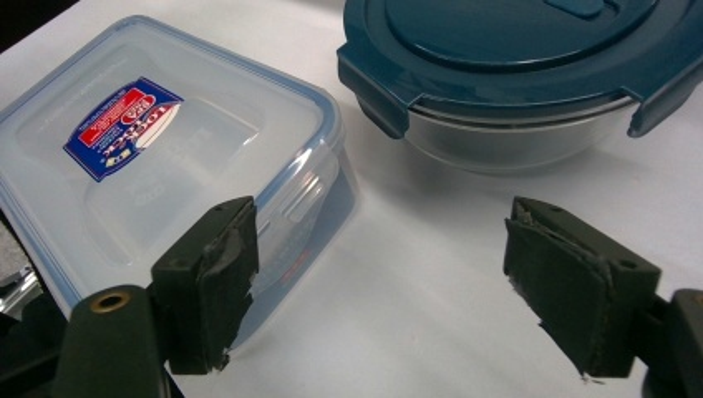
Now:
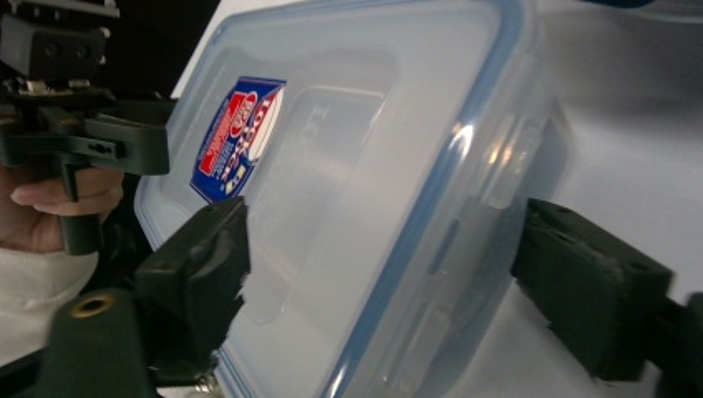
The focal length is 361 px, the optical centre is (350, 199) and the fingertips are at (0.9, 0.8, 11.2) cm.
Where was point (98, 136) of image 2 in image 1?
out of view
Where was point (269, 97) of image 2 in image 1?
[166, 105]
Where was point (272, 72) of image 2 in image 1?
[173, 87]
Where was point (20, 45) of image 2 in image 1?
out of view
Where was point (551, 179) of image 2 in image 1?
[340, 216]
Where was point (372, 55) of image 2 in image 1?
[253, 109]
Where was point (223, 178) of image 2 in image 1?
[105, 153]
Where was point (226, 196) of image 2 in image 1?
[105, 168]
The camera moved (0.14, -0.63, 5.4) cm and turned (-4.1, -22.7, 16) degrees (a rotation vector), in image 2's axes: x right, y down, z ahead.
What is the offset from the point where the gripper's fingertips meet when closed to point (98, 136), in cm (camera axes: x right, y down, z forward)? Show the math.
In image 1: out of view, so can't triangulate
Estimated depth: about 17.1 cm
Right of the camera = (x - centre x) * depth / focal length = (98 - 350) * 17.1 / 361 = -11.9 cm
Down from the camera = (y - centre y) * depth / focal length = (136 - 199) * 17.1 / 361 = -3.0 cm
Offset = (right, down, depth) - fingertips = (-11.9, -3.0, 17.1) - (0.9, 0.8, 11.2) = (-12.8, -3.8, 5.9) cm
Would the fingertips close on that exact spot? no
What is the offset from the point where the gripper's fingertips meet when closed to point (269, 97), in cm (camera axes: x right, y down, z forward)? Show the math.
In image 1: (166, 105)
Lens distortion: small, but there's too little parallax to triangulate reliably
Estimated depth: about 13.1 cm
Right of the camera = (x - centre x) * depth / focal length = (269 - 350) * 13.1 / 361 = -2.9 cm
Down from the camera = (y - centre y) * depth / focal length = (97 - 199) * 13.1 / 361 = -3.7 cm
Offset = (right, down, depth) - fingertips = (-2.9, -3.7, 13.1) - (0.9, 0.8, 11.2) = (-3.8, -4.5, 1.9) cm
Would the fingertips close on that exact spot? no
